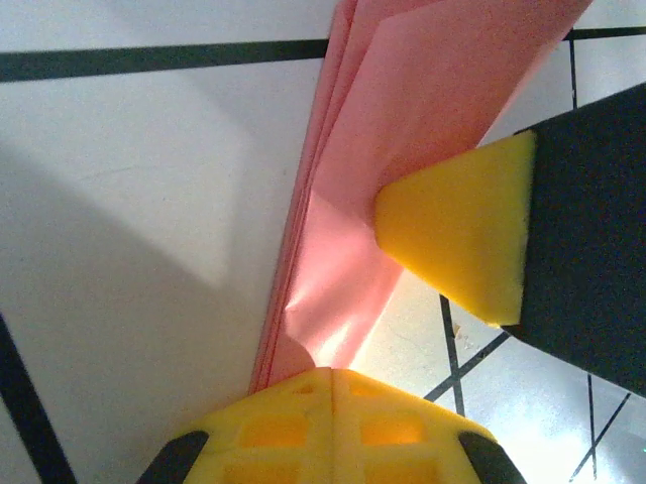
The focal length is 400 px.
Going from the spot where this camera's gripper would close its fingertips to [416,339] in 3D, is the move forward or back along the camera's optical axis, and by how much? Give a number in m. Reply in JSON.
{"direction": "forward", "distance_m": 0.021}

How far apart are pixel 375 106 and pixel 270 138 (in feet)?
0.096

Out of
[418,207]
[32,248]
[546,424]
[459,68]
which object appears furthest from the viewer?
[546,424]

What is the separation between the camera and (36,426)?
6.2 centimetres

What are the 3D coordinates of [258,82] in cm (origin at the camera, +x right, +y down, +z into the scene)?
(-1.2, -3.2, 7.9)

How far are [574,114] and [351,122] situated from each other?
0.045 metres

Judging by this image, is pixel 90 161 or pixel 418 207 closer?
pixel 90 161

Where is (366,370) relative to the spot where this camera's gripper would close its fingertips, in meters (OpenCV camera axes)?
(0.010, -0.001, 0.010)

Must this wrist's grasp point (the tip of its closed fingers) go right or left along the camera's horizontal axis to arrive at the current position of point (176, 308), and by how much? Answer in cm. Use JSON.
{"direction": "left", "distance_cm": 2.8}

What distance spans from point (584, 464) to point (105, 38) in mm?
260

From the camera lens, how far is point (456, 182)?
76 millimetres

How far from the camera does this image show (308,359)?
91mm

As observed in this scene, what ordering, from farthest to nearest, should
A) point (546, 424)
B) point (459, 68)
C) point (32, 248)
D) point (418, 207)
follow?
point (546, 424)
point (459, 68)
point (418, 207)
point (32, 248)

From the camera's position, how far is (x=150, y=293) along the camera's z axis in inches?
2.77

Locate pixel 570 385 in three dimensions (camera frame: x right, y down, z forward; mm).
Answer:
(116, 66, 184)

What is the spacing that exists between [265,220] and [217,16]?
3.9 cm

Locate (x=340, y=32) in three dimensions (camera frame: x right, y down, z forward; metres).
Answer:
(0.004, -0.048, 0.090)

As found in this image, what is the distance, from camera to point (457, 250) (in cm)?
7.7

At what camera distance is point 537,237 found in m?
0.066

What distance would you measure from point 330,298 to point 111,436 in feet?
0.165

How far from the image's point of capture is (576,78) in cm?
16.4

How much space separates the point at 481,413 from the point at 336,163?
0.106 m

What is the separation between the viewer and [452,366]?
126mm

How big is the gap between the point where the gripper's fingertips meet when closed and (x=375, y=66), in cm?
7.7

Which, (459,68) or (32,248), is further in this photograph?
(459,68)

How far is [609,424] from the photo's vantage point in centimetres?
22.0
